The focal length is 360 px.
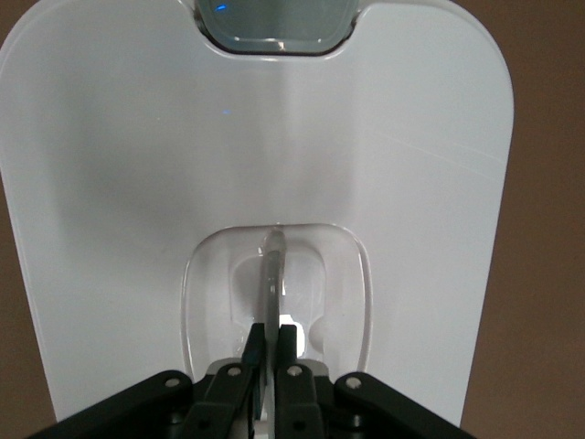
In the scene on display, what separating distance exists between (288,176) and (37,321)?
143 millimetres

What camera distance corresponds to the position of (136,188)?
15.8 centimetres

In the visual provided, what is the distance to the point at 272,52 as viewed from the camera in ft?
0.482

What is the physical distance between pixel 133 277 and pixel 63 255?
0.032 meters

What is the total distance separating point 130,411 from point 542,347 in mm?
460

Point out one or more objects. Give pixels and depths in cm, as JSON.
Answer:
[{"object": "thin grey handle", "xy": [272, 274], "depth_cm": 16.5}]

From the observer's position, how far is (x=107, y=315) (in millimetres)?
176

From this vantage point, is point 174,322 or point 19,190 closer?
point 19,190

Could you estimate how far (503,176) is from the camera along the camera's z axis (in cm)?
17.2

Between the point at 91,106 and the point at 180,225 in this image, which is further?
the point at 180,225

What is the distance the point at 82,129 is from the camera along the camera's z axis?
0.484 ft

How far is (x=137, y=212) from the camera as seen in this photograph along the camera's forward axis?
0.162m

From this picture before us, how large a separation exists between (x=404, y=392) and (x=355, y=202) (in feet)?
0.413

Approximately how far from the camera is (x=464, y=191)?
17.2 cm

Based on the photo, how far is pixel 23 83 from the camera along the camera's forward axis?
5.48 inches

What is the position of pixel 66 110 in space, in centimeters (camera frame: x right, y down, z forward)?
(-9.5, -4.7, 14.5)

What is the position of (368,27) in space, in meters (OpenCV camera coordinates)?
(0.030, -0.081, 0.145)

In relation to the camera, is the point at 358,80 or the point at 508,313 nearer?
the point at 358,80
